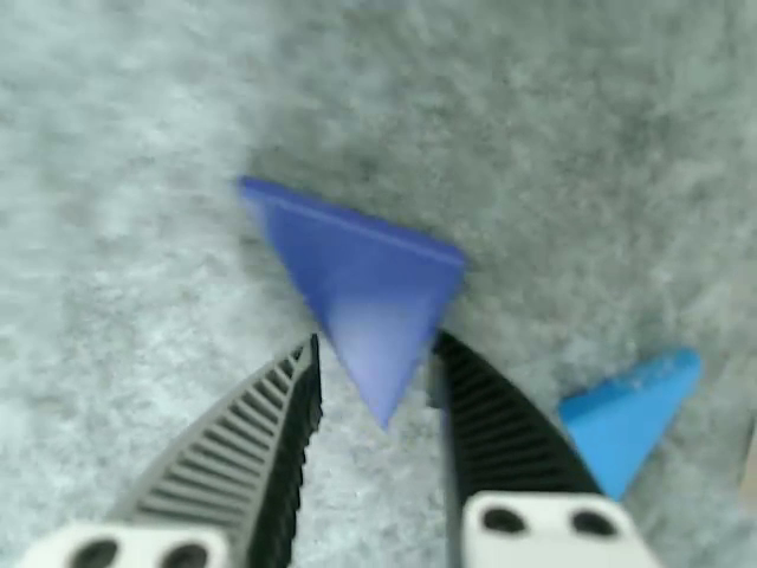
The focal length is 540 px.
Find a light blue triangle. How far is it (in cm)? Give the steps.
Position in the image: (627, 414)
Edge pixels: (596, 385), (663, 431)
Size in pixels = sqrt((663 - 596)^2 + (431 - 385)^2) = 81 px
Physical size ≈ 2.0 cm
Depth = focal length * physical size / size in pixels = 540 * 2.0 / 81 = 13.3 cm
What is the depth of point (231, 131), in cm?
10.6
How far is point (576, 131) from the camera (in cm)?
10.8
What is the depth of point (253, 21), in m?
0.099
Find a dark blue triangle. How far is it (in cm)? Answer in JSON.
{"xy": [361, 266], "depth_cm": 11.1}
